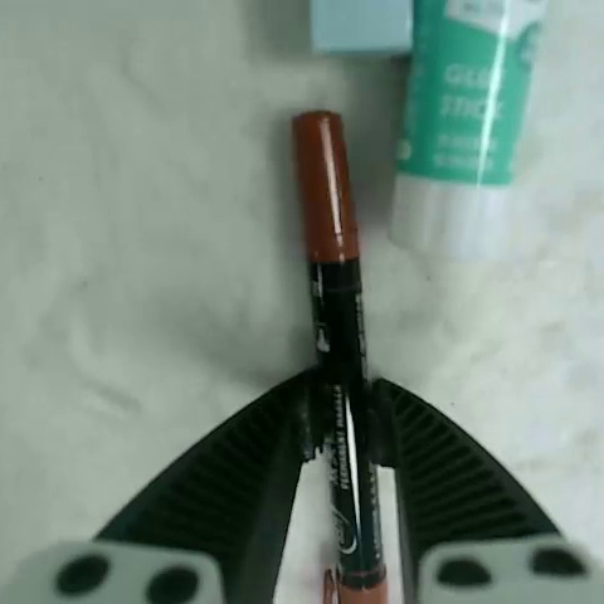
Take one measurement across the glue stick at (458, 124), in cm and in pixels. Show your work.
Physical size ≈ 2.1 cm
Edge pixels: (404, 117), (519, 132)
Size in pixels = √((519 - 404)² + (132 - 117)²) = 116 px
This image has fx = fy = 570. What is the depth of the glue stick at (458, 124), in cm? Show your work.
Distance from the camera = focal length · physical size / size in pixels = 570 · 2.1 / 116 = 10.3 cm
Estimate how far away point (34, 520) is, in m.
0.154
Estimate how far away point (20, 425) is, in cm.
14.4
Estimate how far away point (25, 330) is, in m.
0.135
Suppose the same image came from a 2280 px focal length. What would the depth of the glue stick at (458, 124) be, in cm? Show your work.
Distance from the camera = focal length · physical size / size in pixels = 2280 · 2.1 / 116 = 41.3 cm
